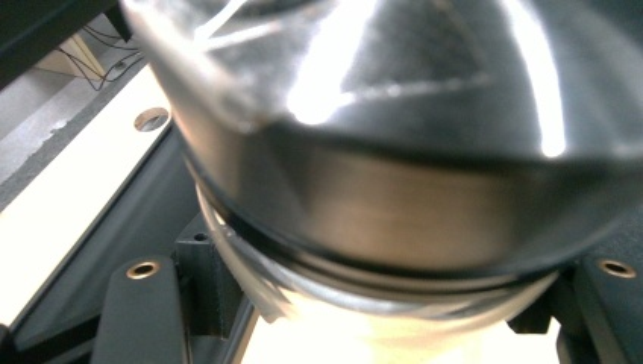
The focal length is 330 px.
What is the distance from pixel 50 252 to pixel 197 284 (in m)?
0.356

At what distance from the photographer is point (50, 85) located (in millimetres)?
1528

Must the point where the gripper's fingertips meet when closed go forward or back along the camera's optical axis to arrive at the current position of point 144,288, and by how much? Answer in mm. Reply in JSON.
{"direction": "back", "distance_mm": 48}

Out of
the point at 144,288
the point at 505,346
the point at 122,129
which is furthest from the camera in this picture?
the point at 122,129

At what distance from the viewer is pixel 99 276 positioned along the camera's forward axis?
0.303 meters

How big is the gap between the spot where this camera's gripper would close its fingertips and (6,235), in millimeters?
415

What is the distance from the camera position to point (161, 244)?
31.7 centimetres

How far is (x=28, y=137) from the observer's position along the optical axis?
1.329 meters

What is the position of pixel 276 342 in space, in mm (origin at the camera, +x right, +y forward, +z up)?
(-38, 274, -133)

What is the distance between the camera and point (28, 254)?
1.082ft

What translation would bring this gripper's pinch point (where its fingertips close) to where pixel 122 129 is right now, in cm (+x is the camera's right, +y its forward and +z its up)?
(-27.1, 31.5, 7.7)

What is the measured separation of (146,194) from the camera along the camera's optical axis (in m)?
0.355

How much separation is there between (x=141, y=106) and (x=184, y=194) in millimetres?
183

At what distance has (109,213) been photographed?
13.54 inches

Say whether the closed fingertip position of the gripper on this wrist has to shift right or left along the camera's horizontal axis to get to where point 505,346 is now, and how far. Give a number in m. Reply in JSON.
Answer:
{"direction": "right", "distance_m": 0.136}

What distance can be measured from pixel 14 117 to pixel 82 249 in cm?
154.8

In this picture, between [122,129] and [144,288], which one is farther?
[122,129]

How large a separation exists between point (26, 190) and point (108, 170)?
0.304ft

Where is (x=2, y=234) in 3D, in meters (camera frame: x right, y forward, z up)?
(-0.337, 0.346, -0.055)

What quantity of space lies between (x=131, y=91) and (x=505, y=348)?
0.541 m

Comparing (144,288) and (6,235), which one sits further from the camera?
(6,235)

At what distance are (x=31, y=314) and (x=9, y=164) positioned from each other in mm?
1343

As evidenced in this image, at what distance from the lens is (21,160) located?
1258mm

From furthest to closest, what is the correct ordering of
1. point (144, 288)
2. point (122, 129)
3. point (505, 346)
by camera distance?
point (122, 129) > point (505, 346) > point (144, 288)

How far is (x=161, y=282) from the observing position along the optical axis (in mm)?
67

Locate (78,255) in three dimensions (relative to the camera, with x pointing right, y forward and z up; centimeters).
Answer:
(-23.9, 32.0, -7.2)
